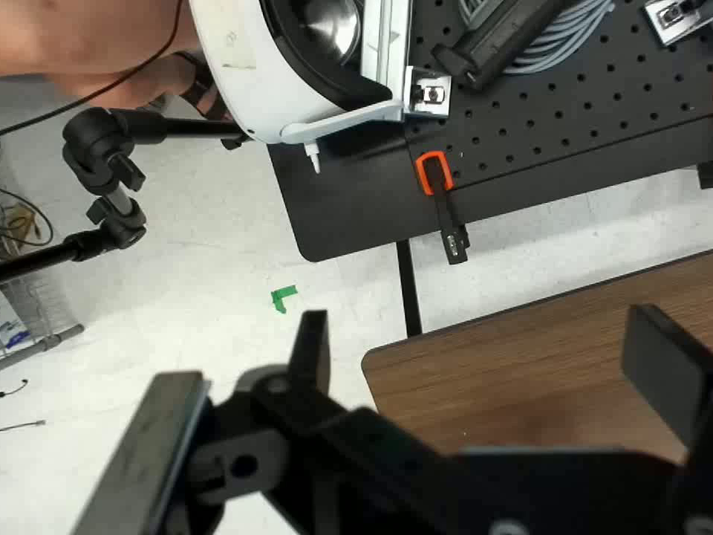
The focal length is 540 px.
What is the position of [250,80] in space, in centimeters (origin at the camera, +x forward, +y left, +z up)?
(42.6, 8.1, 14.4)

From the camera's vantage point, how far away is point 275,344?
5.144 feet

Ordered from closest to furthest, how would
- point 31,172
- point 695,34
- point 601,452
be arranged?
point 601,452
point 695,34
point 31,172

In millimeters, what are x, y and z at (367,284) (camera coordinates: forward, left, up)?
(1467, -30, -47)

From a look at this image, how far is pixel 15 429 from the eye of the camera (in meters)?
1.85

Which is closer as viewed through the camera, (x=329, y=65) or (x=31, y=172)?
(x=329, y=65)

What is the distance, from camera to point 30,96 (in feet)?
5.21

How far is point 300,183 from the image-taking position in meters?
0.61

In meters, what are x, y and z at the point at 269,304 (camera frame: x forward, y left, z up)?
(1.543, 0.241, -0.103)

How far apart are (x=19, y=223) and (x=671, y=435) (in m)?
1.77

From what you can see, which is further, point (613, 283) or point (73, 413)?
point (73, 413)

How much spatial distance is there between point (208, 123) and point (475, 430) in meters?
0.45

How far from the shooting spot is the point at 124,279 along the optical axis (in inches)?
64.47

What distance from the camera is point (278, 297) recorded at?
5.029 ft

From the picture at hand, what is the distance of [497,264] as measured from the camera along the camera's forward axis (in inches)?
53.86

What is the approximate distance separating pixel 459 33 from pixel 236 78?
0.22m

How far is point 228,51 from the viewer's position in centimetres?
42.2

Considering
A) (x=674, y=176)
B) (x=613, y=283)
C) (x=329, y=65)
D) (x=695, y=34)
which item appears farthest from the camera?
(x=674, y=176)

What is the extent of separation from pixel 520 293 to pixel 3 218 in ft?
4.98

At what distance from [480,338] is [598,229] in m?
0.82

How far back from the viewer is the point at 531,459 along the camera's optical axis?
0.302ft

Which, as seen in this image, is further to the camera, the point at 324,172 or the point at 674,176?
the point at 674,176

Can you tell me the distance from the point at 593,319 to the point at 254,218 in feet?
3.50
